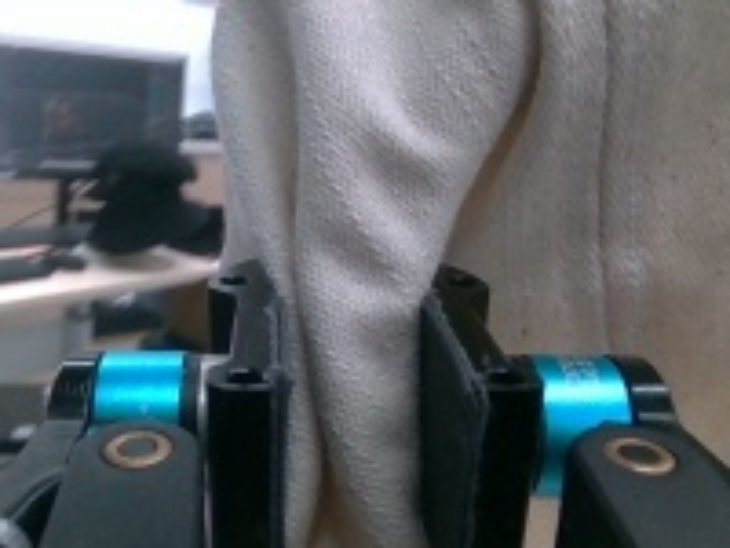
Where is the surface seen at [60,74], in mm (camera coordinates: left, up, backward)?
(726, 474, -1818)

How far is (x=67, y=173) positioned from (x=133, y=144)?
0.30 metres

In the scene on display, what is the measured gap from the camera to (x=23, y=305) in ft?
4.53

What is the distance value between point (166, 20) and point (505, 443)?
3465mm

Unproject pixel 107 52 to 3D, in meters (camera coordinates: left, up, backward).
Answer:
(0.630, 0.539, -1.881)

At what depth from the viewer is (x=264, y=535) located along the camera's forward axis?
80 millimetres

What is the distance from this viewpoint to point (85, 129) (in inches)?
74.12

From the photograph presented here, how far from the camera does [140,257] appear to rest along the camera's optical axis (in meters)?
1.83

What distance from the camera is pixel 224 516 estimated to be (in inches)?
3.13

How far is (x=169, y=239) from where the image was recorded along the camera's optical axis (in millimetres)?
1698

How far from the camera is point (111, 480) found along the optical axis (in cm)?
6.4

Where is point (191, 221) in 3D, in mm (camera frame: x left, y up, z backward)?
(389, 117, -1736)

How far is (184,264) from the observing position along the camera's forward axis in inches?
71.25

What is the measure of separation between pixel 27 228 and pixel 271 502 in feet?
6.62

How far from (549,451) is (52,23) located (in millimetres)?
3266

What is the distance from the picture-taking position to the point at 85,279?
158.7 cm
